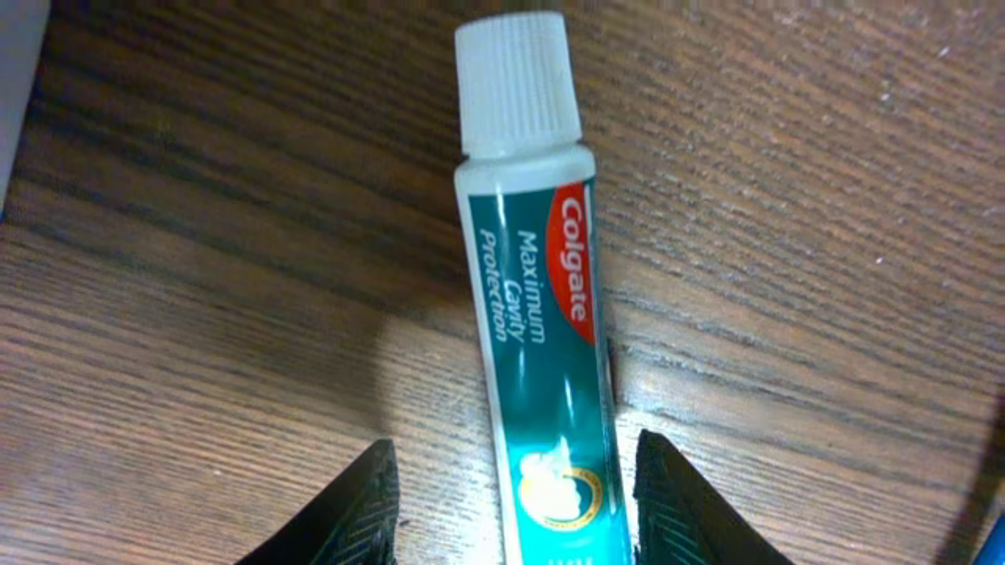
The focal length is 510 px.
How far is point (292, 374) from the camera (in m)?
0.100
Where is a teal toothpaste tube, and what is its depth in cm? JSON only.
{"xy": [528, 170], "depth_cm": 7.1}
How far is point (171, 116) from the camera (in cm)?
8.6
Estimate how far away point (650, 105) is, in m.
0.091
